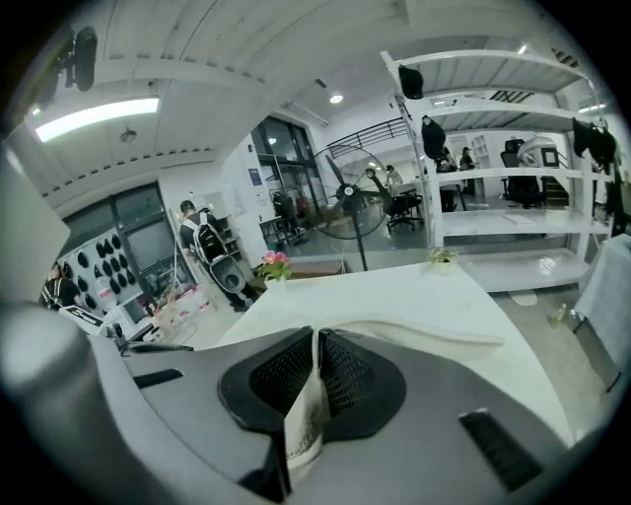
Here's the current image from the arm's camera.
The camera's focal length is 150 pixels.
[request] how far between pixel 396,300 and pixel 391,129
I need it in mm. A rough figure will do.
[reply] Approximately 7138 millimeters
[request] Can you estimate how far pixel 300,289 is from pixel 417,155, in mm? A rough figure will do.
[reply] Approximately 1592 millimeters
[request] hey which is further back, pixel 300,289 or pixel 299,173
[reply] Pixel 299,173
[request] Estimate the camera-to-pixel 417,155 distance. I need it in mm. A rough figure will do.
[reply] Approximately 1102 millimeters
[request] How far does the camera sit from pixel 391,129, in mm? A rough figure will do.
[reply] Approximately 4485 millimeters
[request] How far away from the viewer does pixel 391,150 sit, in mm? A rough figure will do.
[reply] Approximately 4810 millimeters
